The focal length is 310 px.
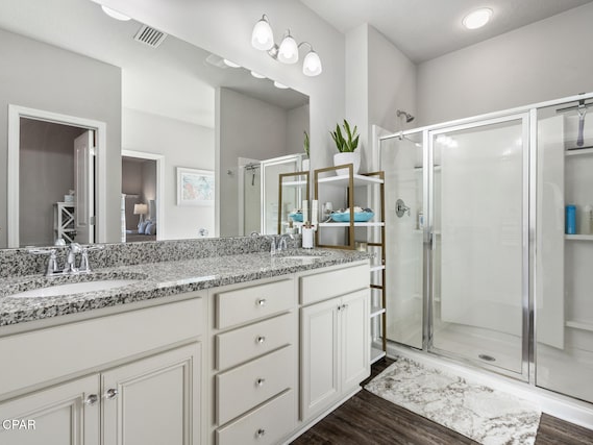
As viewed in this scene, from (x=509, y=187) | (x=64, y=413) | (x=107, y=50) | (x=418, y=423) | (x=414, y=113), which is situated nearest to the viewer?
(x=64, y=413)

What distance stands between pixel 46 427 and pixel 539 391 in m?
2.32

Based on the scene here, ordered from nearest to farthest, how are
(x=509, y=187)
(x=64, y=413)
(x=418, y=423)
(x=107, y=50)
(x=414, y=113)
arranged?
(x=64, y=413), (x=107, y=50), (x=418, y=423), (x=509, y=187), (x=414, y=113)

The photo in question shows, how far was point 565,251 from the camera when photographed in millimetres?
1854

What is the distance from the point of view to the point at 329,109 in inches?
95.0

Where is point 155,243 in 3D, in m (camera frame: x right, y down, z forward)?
(-0.67, 0.10, 1.47)

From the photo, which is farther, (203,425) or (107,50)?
(107,50)

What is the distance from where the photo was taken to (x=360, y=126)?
8.12 ft

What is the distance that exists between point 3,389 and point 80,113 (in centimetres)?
103

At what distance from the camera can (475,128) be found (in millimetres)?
2140

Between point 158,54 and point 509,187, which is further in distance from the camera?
point 509,187

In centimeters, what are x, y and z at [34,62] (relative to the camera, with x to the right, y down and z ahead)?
(-98, -60, 115)

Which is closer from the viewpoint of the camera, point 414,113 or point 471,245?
point 471,245

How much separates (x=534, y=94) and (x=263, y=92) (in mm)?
2173

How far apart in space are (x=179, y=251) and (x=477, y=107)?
2763 millimetres

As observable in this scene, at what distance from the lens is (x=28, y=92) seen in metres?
1.14

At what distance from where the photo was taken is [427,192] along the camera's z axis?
2339 mm

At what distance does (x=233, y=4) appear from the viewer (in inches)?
69.4

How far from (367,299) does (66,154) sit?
1663 millimetres

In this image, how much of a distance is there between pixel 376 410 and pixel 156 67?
2.12 meters

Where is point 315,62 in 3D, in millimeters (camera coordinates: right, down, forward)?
(127, -1089, 2093)

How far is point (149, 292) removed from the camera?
2.94 ft

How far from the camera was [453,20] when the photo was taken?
7.84ft
